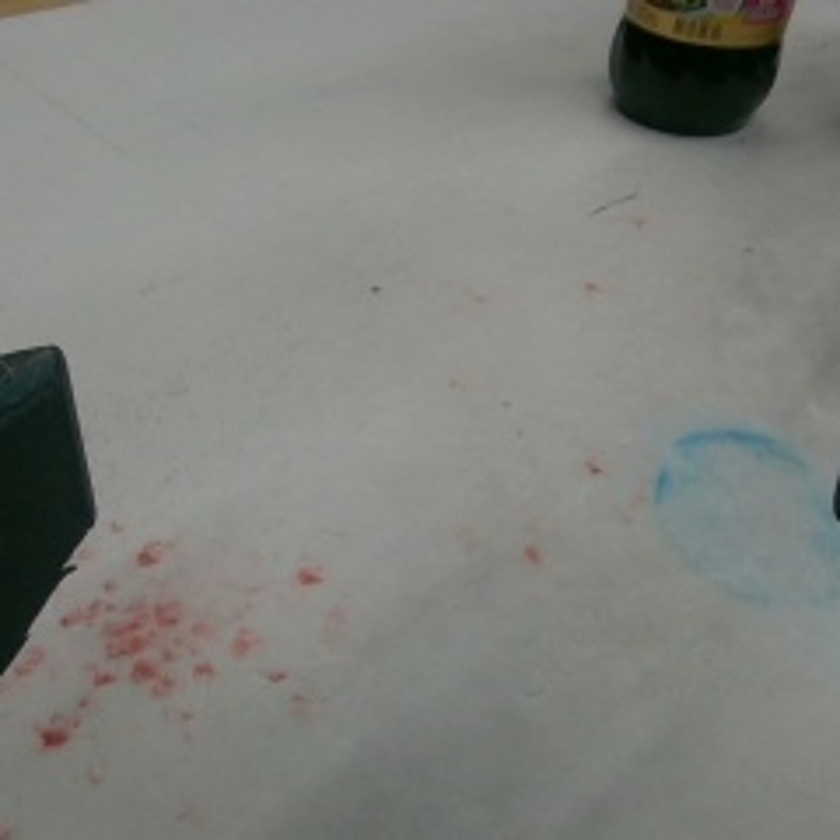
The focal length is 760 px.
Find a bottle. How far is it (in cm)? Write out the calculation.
Pixel: (698, 47)
Edges: (610, 68), (775, 68)
Apparent span = 775 - 610 = 165 px
Real span ≈ 6.1 cm
Depth = focal length · real span / apparent span = 760 · 6.1 / 165 = 28.1 cm
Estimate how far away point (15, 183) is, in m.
0.252
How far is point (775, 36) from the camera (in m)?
0.280
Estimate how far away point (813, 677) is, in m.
0.143
